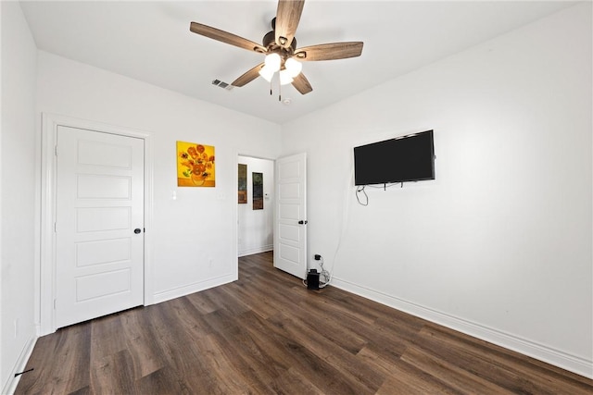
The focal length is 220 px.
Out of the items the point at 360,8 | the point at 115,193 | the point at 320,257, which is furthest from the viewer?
the point at 320,257

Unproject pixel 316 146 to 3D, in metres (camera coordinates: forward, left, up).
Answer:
(3.67, -0.33, 0.86)

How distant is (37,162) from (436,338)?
4299mm

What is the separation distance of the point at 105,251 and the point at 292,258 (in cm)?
256

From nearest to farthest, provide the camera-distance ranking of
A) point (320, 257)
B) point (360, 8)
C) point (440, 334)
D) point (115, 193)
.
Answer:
point (360, 8) < point (440, 334) < point (115, 193) < point (320, 257)

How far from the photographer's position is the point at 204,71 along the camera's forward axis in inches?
102

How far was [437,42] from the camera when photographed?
212cm

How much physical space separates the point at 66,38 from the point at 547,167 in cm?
444

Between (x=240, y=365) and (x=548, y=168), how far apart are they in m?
3.03

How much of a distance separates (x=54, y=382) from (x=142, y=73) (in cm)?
303

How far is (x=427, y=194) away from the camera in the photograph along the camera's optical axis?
2.47m

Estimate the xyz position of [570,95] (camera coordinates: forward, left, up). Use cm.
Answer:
(174, -218, 81)

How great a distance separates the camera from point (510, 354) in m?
1.90

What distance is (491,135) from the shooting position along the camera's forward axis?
2.08 meters

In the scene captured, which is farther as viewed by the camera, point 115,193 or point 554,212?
point 115,193

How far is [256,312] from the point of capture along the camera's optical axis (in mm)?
2609

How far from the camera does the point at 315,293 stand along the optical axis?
3129 millimetres

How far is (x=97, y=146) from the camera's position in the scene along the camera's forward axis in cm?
252

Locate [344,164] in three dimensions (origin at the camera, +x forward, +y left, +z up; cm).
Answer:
(326, -71, 50)

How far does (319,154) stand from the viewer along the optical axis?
3.62 meters

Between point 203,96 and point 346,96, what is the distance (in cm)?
211

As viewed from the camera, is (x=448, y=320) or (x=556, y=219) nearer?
(x=556, y=219)
